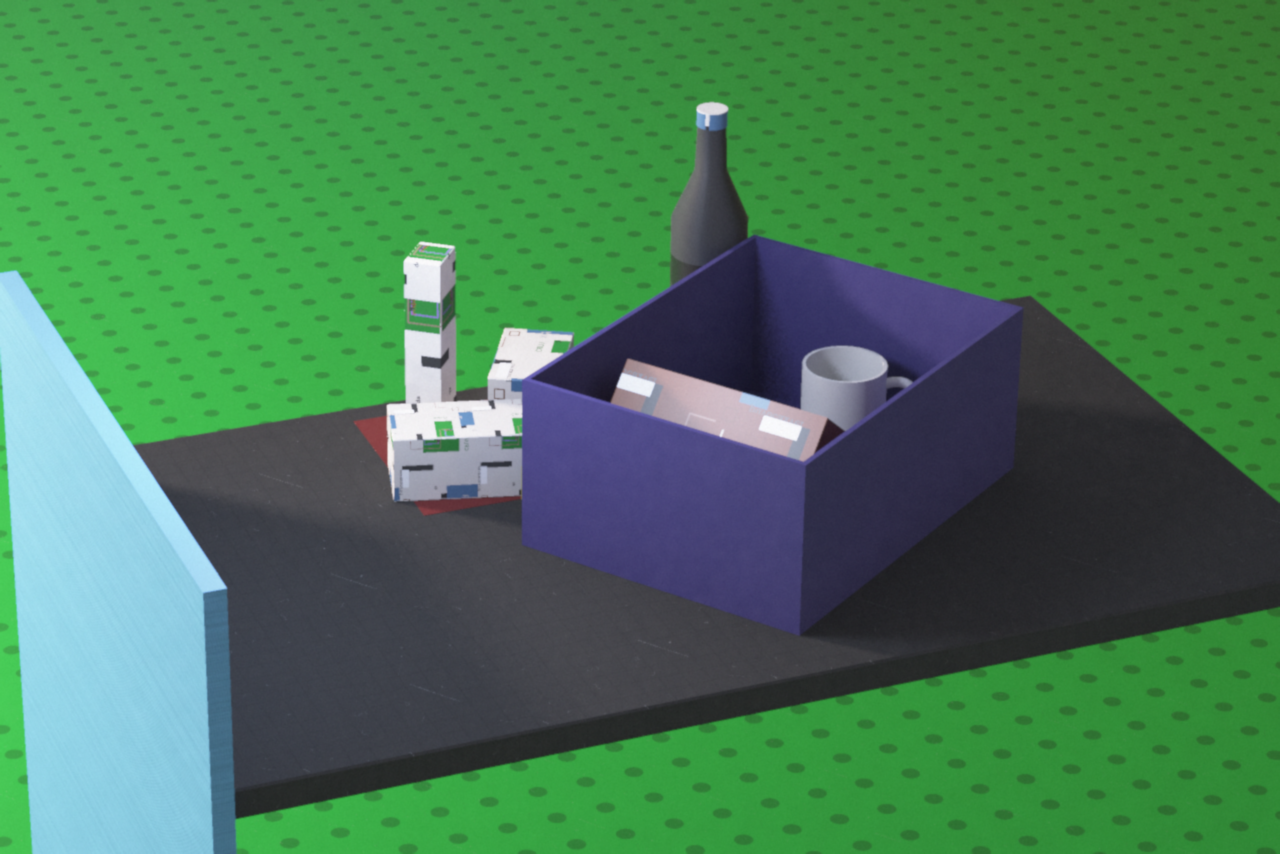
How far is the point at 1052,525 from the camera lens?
3.69m

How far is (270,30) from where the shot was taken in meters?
6.65

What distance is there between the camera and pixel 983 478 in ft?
12.27

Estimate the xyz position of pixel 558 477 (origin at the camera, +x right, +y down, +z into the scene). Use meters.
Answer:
(-0.074, 0.046, 3.579)

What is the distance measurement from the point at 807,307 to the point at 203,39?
9.686 ft

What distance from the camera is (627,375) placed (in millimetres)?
3640

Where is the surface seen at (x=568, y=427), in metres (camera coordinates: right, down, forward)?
(-0.065, 0.000, 3.550)

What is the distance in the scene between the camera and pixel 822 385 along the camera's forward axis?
3.74m

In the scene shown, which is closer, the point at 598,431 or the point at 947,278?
the point at 598,431

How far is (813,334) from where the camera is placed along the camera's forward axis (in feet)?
12.66

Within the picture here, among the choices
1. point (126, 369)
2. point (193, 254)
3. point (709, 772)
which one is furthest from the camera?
point (193, 254)

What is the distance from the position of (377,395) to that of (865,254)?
0.86m

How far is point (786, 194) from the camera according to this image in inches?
238.29

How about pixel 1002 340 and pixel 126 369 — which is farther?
pixel 126 369

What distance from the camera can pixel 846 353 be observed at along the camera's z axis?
380.0 cm

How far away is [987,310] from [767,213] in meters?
2.27

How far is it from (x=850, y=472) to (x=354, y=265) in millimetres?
2392
